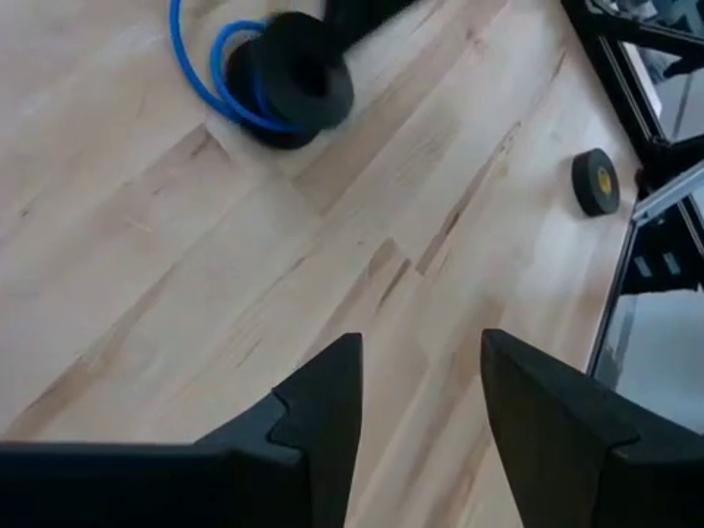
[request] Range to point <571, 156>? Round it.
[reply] 0.53 metres
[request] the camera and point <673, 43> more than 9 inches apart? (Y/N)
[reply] Y
